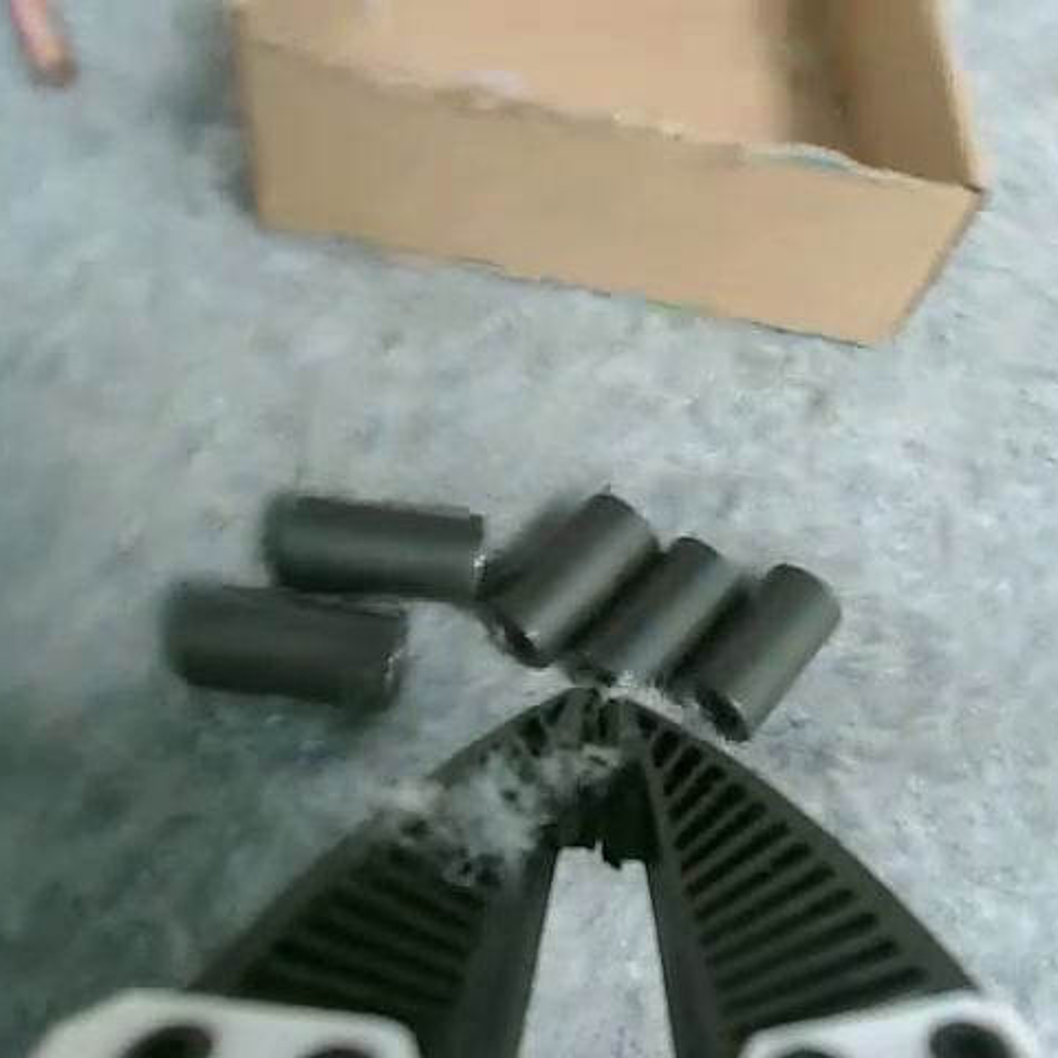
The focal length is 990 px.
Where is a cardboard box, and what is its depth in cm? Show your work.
Pixel: (750, 159)
Edges: (252, 170), (977, 170)
Apparent size = 977 - 252 = 725 px
Real size ≈ 14.9 cm
Depth = focal length · real size / apparent size = 990 · 14.9 / 725 = 20.3 cm
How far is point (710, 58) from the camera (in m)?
0.290
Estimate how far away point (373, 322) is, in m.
0.211
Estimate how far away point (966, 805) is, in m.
0.187
